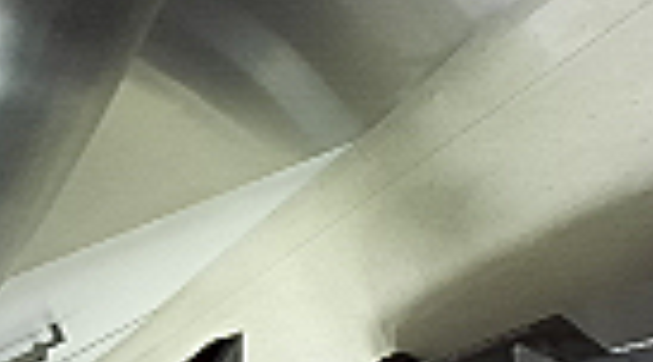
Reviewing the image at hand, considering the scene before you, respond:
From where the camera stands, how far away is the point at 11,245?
20.8cm

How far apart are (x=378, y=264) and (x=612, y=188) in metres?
0.464

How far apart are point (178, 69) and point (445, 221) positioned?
0.711 m

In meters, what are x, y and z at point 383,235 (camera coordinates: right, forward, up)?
(0.123, 0.941, -0.119)

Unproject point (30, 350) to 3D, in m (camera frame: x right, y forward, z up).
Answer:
(-0.477, 0.686, -0.274)

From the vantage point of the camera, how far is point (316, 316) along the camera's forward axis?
1.104 m

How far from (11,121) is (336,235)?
0.892 m

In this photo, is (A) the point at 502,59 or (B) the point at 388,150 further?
(B) the point at 388,150

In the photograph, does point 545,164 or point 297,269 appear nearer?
point 545,164

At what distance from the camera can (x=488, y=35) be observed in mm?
736

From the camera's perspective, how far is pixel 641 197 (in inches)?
26.57

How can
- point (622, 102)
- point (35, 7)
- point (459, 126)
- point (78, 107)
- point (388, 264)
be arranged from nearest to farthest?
1. point (35, 7)
2. point (78, 107)
3. point (622, 102)
4. point (459, 126)
5. point (388, 264)

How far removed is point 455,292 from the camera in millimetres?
877

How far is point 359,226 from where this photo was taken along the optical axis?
3.177 feet

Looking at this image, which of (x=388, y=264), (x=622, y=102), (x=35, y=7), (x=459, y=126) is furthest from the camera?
(x=388, y=264)

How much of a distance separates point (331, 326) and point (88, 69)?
3.373ft

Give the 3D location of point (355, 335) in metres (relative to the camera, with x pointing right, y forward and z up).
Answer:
(0.068, 1.048, -0.374)

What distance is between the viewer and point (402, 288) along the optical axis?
3.087 ft

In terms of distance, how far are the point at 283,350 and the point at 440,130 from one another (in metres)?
0.767

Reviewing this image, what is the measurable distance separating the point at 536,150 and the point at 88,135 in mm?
725

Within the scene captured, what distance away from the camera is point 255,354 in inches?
50.54

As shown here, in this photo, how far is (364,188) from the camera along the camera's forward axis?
37.00 inches

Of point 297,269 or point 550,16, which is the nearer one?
point 550,16
